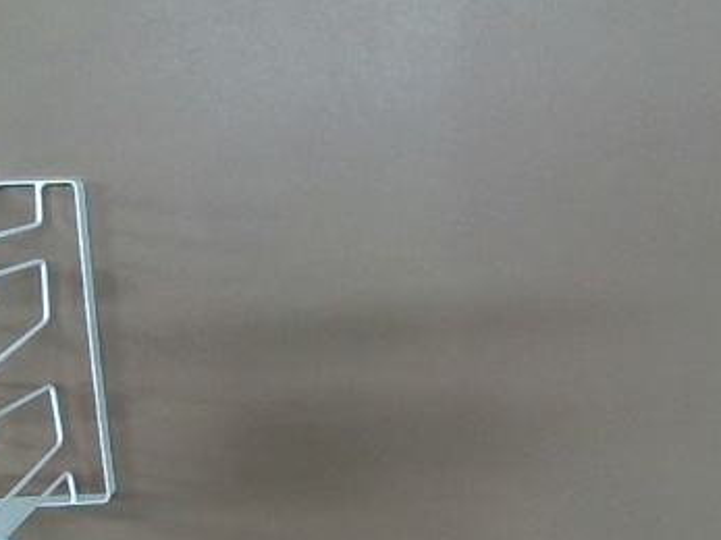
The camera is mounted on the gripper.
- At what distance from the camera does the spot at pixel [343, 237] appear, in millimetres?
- 539 mm
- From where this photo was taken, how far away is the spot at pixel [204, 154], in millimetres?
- 530 mm
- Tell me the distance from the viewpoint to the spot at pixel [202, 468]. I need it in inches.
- 22 in
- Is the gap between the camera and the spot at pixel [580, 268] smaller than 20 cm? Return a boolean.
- false
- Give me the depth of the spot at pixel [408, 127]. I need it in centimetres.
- 53 cm
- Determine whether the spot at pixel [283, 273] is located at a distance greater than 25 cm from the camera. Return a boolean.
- true
